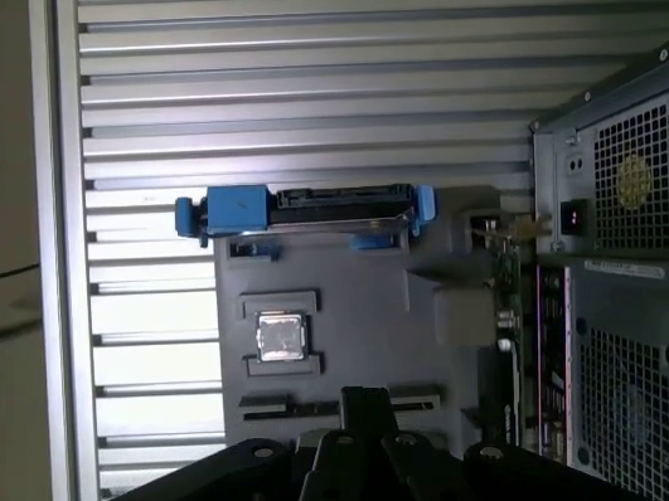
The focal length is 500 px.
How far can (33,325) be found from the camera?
45.72 inches

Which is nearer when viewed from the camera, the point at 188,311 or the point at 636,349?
the point at 636,349

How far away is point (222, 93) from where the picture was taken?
37.4 centimetres

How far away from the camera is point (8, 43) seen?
1168 millimetres

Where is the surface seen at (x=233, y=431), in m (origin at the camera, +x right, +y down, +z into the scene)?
(-0.075, 0.134, 0.368)

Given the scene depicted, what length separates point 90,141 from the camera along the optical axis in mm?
373

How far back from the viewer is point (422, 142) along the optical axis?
0.377 m

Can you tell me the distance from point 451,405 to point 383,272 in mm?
112

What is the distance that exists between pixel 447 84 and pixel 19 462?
1320 millimetres

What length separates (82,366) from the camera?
1.221 feet

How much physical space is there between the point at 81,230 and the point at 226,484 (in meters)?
0.332

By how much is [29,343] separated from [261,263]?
1.062 m

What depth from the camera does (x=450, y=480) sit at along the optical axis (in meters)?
0.093

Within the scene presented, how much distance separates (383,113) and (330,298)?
145 mm

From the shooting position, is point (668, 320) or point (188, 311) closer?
point (668, 320)

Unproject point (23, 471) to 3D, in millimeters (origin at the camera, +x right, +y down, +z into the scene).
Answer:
(-746, 530, 1173)

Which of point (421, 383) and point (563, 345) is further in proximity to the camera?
point (421, 383)

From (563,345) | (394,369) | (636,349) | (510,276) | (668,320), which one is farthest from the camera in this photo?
(394,369)

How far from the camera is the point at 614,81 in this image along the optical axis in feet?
0.876

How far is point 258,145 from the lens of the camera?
1.229 feet

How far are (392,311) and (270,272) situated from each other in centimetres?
9.5

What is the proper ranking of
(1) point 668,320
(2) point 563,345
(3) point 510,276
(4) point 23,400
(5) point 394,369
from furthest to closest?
(4) point 23,400 → (5) point 394,369 → (2) point 563,345 → (3) point 510,276 → (1) point 668,320

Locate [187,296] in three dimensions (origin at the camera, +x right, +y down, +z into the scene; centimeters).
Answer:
(-11.1, 3.5, 37.4)
